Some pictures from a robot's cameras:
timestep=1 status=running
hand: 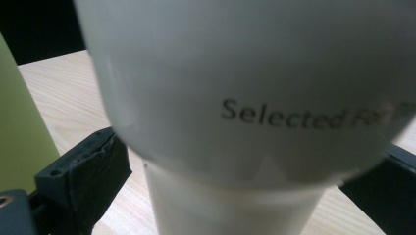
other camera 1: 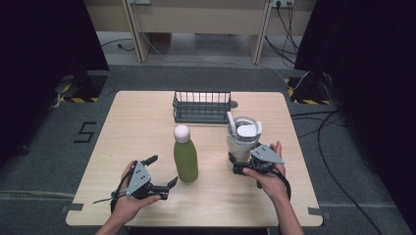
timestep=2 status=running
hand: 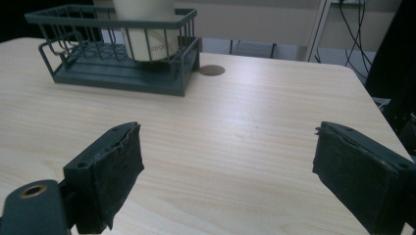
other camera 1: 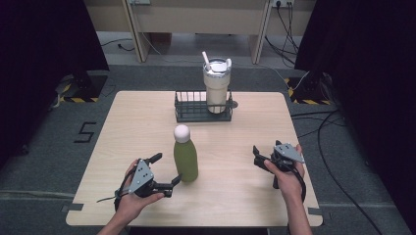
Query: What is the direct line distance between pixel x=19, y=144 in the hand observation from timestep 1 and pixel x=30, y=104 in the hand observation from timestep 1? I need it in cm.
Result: 3.1 cm
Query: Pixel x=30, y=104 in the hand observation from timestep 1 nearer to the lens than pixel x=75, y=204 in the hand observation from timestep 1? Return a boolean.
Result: False
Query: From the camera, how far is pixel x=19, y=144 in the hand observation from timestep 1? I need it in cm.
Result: 15.3 cm
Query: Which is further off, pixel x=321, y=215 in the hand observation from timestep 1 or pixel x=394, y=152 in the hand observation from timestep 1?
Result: Pixel x=321, y=215 in the hand observation from timestep 1
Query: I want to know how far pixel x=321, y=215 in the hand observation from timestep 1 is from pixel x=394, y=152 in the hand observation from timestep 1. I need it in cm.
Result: 16.4 cm
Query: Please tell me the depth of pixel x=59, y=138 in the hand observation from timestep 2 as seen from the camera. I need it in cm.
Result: 24.5 cm
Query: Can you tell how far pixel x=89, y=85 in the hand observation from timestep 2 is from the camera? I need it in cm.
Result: 34.4 cm
